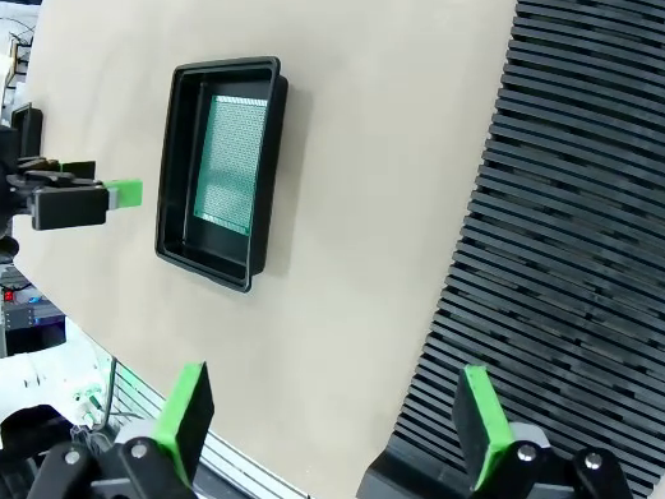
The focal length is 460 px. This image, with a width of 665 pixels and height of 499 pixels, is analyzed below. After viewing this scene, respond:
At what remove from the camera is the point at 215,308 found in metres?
0.433

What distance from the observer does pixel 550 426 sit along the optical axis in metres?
0.239

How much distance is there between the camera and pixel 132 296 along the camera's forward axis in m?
0.524

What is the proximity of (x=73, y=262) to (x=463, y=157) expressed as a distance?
23.39 inches

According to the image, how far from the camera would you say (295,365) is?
0.380 m

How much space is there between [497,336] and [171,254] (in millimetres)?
309

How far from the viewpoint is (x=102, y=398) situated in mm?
848

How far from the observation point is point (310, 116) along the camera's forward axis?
0.354 m

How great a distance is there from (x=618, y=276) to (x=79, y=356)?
962 millimetres

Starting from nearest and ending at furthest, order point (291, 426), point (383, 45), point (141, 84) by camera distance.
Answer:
1. point (383, 45)
2. point (291, 426)
3. point (141, 84)

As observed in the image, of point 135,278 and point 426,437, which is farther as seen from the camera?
point 135,278

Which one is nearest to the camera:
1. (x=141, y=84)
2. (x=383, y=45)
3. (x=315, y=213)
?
(x=383, y=45)

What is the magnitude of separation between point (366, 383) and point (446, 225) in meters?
0.136

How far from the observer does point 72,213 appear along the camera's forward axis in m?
0.289

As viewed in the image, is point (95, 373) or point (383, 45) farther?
point (95, 373)

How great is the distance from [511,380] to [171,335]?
0.365 meters

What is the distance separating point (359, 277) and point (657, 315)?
0.209 meters

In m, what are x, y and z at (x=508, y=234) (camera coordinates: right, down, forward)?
(0.102, -0.009, 0.251)

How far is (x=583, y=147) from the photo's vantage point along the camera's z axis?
0.734ft

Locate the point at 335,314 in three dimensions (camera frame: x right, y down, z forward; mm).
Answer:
(2, 51, 353)

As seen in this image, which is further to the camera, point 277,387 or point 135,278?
point 135,278

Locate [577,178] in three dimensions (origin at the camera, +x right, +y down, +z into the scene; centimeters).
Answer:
(13.7, -4.0, 22.8)

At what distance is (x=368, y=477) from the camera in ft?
0.936
